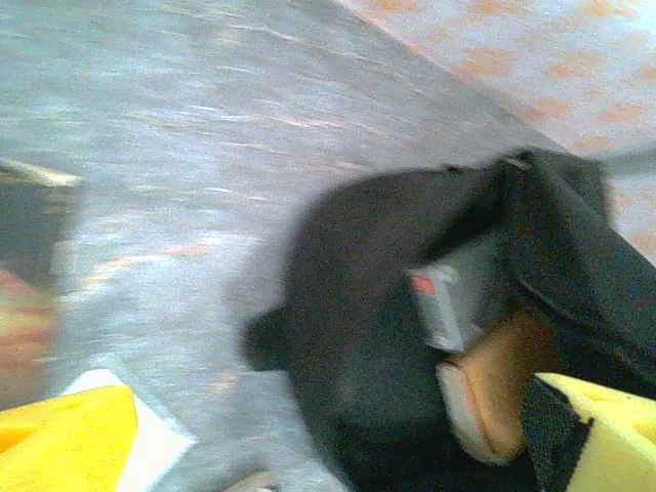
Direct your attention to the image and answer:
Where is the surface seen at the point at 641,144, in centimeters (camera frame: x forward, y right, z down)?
(58.7, 46.8, -15.1)

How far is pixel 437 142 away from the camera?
44.5 cm

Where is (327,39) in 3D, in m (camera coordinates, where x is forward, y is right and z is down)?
(0.362, 0.004, -0.187)

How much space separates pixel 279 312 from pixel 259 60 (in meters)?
0.201

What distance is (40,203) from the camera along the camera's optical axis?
0.224 metres

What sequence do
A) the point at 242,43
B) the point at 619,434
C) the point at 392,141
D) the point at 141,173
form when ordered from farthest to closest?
the point at 392,141 → the point at 242,43 → the point at 141,173 → the point at 619,434

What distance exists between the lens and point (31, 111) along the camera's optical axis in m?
0.232

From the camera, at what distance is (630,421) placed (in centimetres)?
7.1

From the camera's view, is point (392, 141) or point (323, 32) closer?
point (323, 32)

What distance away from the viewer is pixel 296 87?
0.340 m

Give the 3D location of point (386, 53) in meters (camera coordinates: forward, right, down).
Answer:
(0.406, 0.065, -0.196)

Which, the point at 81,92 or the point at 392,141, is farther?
the point at 392,141

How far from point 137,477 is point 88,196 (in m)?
0.181

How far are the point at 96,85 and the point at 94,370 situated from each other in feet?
0.584

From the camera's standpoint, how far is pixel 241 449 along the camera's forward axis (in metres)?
0.298

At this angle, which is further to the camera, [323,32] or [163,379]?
[323,32]

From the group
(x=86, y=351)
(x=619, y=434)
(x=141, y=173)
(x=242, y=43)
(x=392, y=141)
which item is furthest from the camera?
(x=392, y=141)

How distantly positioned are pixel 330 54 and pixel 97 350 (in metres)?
0.302

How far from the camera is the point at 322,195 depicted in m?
0.351

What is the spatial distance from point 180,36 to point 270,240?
16.0cm

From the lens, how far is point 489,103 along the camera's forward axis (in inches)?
20.07

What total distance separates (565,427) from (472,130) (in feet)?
1.511

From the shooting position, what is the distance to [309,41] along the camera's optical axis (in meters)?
0.350
